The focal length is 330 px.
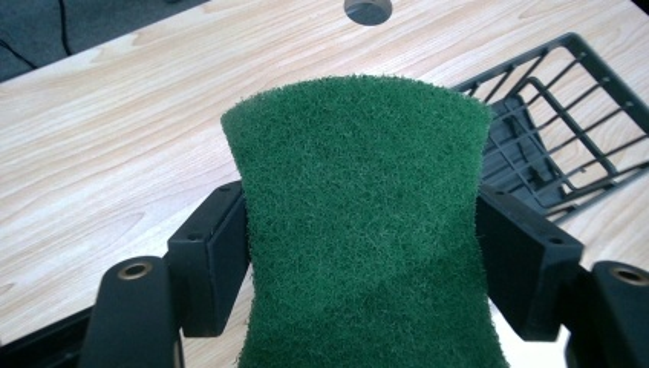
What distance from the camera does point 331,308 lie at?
0.072 meters

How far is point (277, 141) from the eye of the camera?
0.077 metres

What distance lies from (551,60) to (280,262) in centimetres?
37.1

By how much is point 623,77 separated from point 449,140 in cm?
37.1

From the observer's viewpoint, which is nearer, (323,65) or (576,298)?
(576,298)

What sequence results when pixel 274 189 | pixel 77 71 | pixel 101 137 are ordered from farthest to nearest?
1. pixel 77 71
2. pixel 101 137
3. pixel 274 189

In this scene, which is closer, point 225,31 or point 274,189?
point 274,189

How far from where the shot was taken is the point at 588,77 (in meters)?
0.320

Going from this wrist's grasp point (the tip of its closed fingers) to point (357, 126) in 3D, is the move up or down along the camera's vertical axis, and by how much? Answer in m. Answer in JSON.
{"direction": "up", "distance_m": 0.020}

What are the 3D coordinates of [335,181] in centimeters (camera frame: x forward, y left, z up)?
(7.5, -0.3, 0.1)

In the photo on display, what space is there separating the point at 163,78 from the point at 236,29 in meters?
0.085

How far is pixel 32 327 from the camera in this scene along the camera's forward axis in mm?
230

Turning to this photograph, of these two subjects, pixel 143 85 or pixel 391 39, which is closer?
pixel 143 85

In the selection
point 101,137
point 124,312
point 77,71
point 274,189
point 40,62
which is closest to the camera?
point 124,312

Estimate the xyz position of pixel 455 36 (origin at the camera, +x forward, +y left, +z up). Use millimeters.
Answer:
(331, -131, 149)

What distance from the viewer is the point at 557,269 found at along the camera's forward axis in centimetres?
6.8

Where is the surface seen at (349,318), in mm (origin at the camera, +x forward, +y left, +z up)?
(72, -5, -29)

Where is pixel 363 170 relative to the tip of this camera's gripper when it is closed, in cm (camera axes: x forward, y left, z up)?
(-3.9, 0.1, 1.0)

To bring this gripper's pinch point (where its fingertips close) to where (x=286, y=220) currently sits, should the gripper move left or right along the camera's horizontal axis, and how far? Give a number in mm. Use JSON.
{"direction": "left", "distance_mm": 18}

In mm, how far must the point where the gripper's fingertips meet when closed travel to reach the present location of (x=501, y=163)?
188

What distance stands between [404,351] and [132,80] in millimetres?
326

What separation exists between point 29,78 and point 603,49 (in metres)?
0.549

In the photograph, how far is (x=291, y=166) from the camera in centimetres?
7.6

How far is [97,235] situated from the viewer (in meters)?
0.253

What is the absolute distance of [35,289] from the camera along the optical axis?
0.783 feet

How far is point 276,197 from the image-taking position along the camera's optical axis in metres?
0.077

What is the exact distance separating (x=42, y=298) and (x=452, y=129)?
298mm
